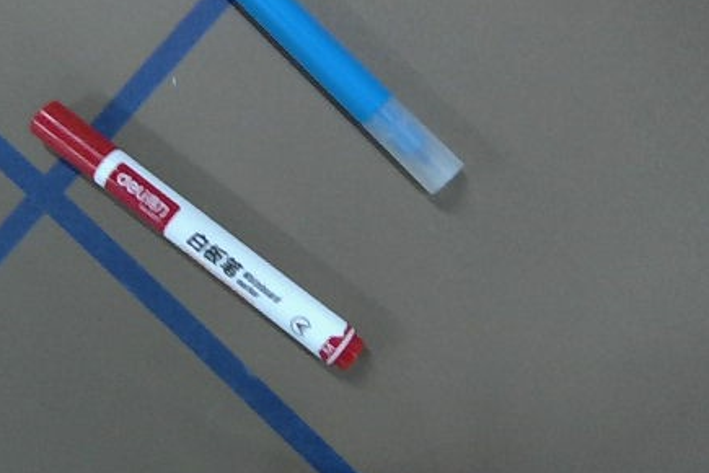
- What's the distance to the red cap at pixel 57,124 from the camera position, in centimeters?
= 27
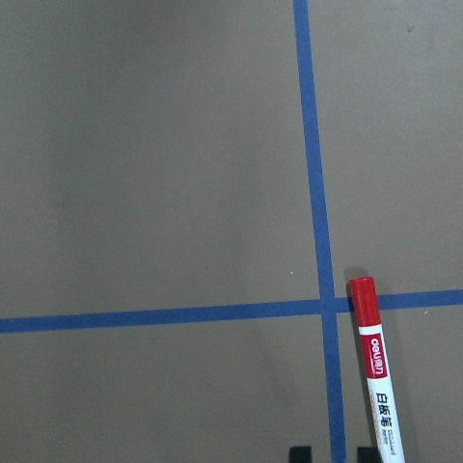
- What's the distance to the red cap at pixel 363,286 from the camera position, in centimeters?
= 29
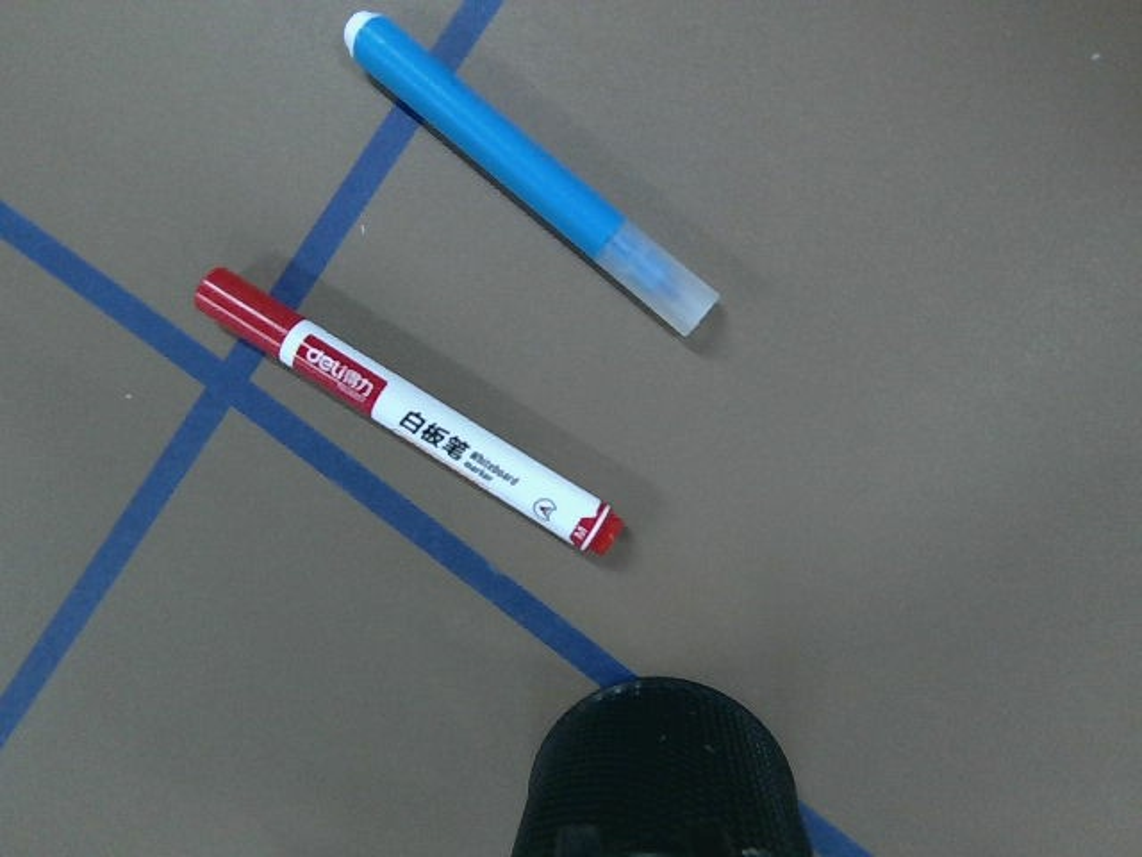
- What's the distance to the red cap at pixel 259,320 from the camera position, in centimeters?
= 24
